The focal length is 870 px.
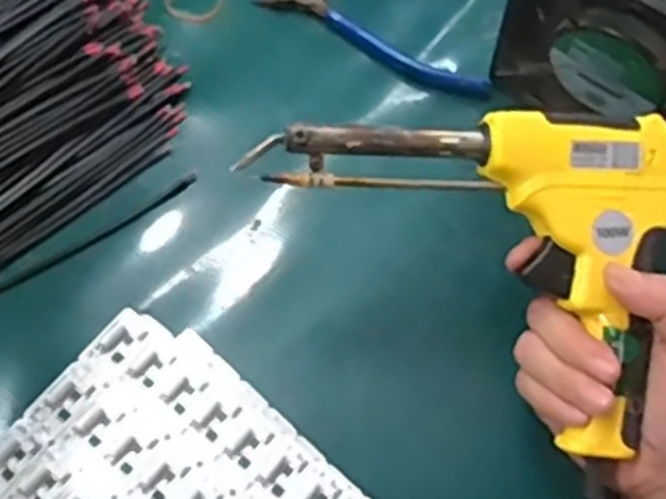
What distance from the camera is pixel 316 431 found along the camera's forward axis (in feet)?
1.39

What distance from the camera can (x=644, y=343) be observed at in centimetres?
37.0

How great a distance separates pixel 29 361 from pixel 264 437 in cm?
13.0

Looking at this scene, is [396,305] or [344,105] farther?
[344,105]

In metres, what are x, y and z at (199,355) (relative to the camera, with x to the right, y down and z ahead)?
(-0.065, 0.051, 0.422)

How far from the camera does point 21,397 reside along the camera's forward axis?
42.6cm

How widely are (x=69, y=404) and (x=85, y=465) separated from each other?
3.0cm

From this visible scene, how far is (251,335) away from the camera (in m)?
0.44

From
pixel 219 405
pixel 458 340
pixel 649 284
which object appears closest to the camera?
pixel 649 284

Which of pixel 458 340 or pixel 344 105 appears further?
pixel 344 105

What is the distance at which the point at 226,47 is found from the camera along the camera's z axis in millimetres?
510

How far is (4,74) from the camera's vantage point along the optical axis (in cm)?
47.0

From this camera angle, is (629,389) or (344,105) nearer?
(629,389)

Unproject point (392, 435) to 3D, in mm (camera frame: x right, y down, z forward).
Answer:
(29, 92, 424)

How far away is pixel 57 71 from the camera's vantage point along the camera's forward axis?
1.574 ft

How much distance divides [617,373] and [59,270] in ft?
0.92

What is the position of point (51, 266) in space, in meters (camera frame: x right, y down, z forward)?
(-0.147, 0.009, 0.453)

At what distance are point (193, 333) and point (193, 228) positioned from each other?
0.202 feet

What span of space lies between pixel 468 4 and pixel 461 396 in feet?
0.79

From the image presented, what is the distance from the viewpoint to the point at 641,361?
36.9 centimetres

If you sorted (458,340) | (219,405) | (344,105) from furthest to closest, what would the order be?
(344,105), (458,340), (219,405)

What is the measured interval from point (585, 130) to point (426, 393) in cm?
15.2

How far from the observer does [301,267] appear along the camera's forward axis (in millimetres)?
460
